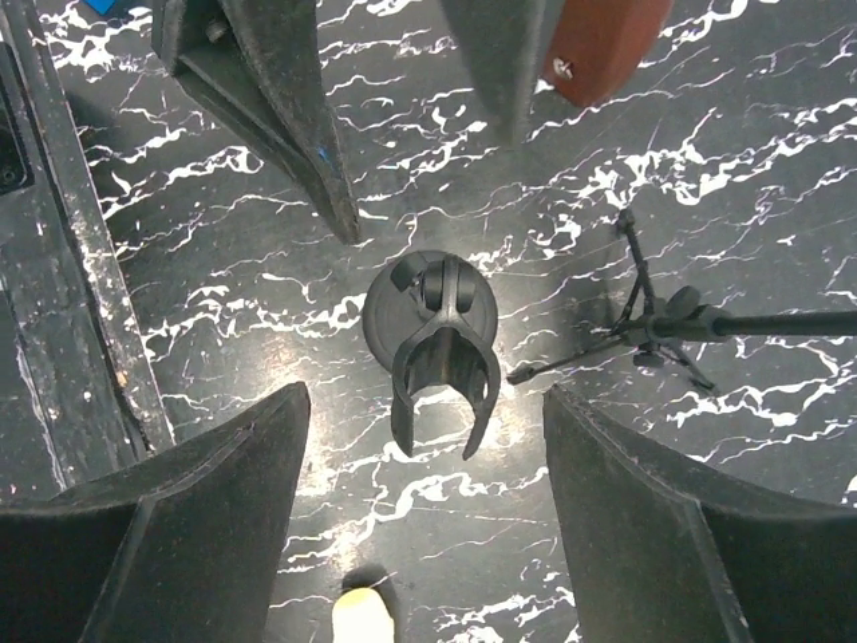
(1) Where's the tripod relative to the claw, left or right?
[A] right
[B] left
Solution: [A]
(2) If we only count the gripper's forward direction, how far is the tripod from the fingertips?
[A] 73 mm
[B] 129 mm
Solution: [B]
